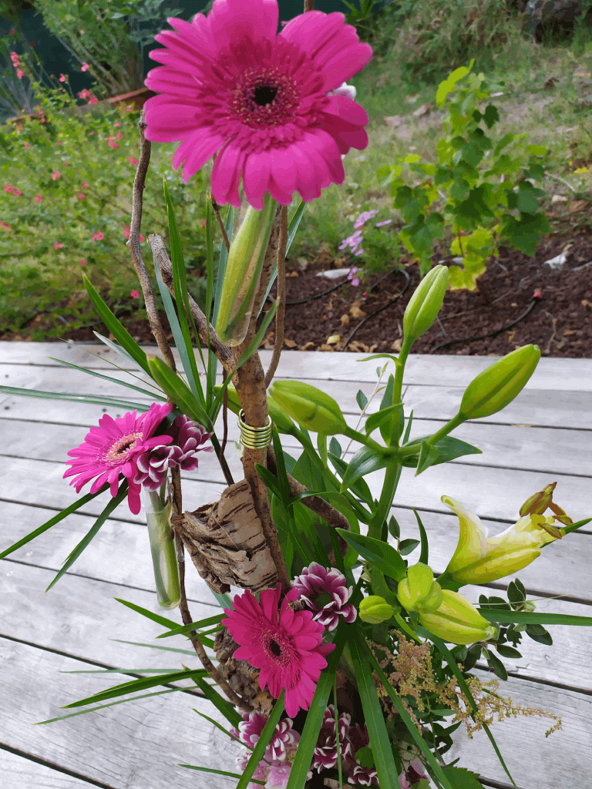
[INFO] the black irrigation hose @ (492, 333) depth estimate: 208 centimetres
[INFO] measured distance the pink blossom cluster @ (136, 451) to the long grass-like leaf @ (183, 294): 12 centimetres
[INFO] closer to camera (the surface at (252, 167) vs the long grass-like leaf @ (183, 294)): the surface at (252, 167)
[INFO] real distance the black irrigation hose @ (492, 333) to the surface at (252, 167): 178 centimetres
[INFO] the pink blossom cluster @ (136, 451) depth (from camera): 54 centimetres
